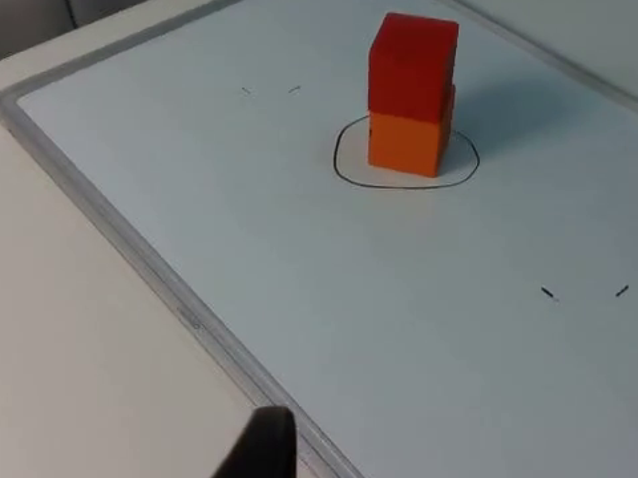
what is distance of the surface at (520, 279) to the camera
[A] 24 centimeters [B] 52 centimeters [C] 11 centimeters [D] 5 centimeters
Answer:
[B]
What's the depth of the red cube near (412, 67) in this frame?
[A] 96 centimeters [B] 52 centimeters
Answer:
[B]
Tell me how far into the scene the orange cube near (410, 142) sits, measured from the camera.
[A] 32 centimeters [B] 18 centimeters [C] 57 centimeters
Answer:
[C]
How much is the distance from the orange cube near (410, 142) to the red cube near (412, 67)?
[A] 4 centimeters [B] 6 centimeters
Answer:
[B]
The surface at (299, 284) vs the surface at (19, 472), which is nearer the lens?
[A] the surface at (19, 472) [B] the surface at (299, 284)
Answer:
[A]
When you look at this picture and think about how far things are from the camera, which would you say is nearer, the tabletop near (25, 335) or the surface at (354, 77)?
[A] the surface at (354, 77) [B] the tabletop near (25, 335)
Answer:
[B]
